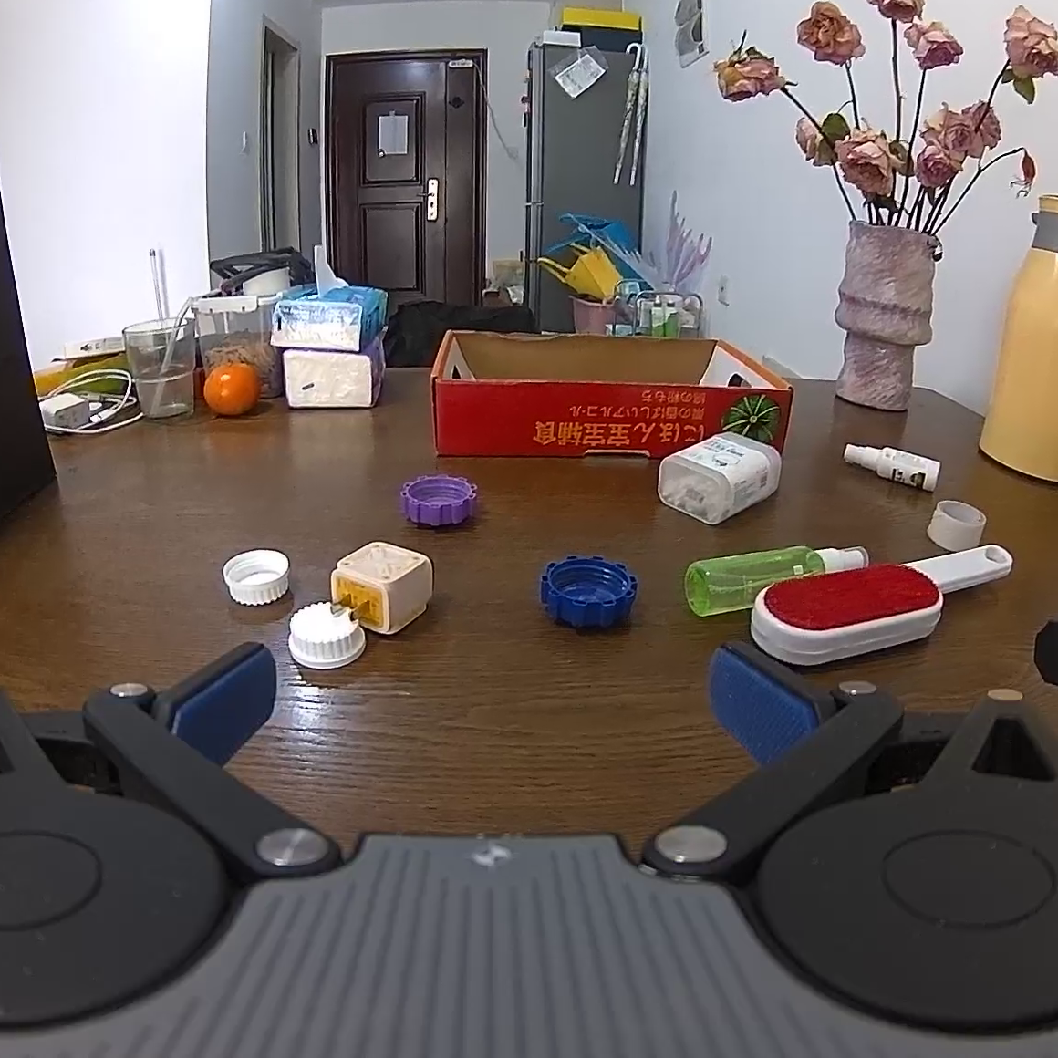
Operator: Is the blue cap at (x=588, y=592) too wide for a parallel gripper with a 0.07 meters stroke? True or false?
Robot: false
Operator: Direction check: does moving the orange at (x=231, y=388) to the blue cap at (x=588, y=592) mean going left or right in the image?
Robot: right
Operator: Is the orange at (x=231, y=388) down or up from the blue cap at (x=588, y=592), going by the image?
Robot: up
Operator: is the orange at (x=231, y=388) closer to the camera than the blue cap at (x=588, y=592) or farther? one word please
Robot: farther
